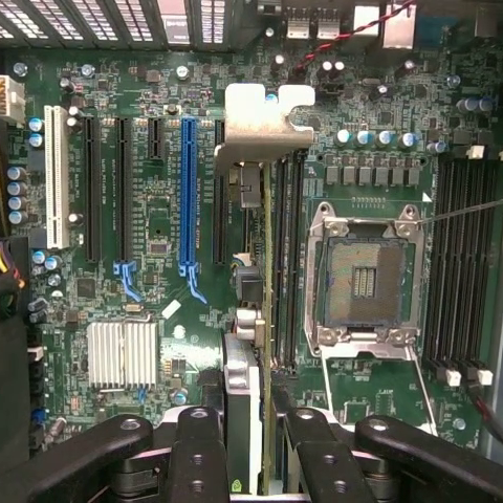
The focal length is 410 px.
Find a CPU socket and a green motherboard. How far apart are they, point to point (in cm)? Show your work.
CPU socket: pixel (364, 262), depth ≈ 27.0 cm
Green motherboard: pixel (138, 88), depth ≈ 25.7 cm
Difference across the image ≈ 18.1 cm
Depth difference = 27.0 - 25.7 = 1.3 cm
Straight-line distance = √(difference across the image² + depth difference²) = √(18.1² + 1.3²) = 18.1 cm
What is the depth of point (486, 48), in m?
0.26
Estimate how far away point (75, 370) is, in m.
0.28
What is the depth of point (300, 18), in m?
0.24
